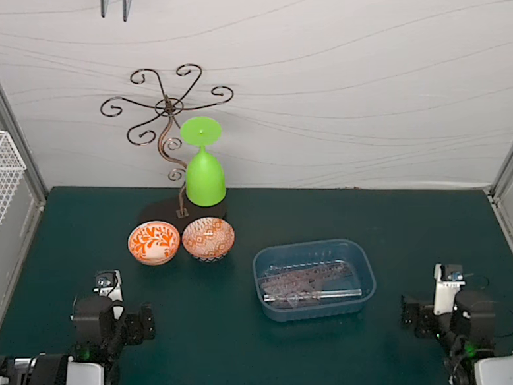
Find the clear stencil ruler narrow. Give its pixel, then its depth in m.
(278, 278), 1.050 m
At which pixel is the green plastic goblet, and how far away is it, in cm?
(205, 186), 95.5 cm
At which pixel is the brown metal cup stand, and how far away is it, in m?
(141, 136), 0.873 m
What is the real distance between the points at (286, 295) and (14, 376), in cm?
59.0
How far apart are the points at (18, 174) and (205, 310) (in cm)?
46.1
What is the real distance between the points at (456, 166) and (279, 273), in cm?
54.7
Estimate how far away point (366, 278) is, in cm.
100.5
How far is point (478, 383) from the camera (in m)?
0.700
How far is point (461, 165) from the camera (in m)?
1.208
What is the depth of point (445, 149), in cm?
118.9
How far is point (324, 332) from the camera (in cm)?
100.6
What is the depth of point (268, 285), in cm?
103.7
